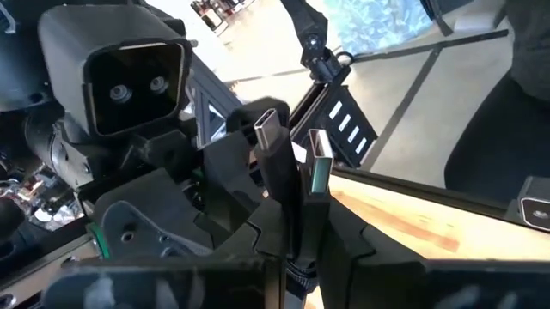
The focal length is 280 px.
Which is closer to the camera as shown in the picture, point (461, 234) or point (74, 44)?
point (74, 44)

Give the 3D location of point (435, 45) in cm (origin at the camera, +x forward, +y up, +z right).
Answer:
(190.2, 76.8, 109.3)

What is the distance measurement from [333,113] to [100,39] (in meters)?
0.574

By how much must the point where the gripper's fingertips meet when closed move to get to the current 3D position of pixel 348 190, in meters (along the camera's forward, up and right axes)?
(0.324, -0.034, 0.101)

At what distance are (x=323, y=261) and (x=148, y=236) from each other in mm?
75

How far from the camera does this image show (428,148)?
55.35 inches

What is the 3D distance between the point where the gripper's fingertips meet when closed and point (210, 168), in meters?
0.047

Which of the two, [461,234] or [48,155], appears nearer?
[48,155]

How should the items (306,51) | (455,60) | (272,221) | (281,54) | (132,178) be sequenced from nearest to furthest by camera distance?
(272,221) < (132,178) < (306,51) < (455,60) < (281,54)

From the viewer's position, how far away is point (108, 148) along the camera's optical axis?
0.124 metres

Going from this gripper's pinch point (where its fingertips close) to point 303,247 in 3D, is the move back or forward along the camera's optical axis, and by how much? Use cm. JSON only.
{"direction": "back", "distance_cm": 2.2}

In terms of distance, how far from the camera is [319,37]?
608 millimetres

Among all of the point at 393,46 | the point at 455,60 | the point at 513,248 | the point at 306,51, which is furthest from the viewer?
the point at 393,46

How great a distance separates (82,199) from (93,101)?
0.127ft

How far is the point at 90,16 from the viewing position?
0.107m

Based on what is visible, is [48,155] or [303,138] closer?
[48,155]

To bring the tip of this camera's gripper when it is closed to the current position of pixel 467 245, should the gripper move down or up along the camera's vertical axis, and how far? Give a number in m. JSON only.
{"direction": "down", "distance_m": 0.072}

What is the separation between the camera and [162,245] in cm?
11.8

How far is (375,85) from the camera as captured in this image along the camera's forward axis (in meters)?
2.085

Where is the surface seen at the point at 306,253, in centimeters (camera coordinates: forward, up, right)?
(8.9, -3.1, 0.9)

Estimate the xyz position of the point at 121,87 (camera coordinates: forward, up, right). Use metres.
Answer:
(0.114, 0.029, -0.064)

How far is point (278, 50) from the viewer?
149.62 inches

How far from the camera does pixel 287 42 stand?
3778mm

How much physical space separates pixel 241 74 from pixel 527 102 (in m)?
3.867

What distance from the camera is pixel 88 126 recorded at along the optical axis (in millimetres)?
114

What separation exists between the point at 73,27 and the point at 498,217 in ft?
1.210
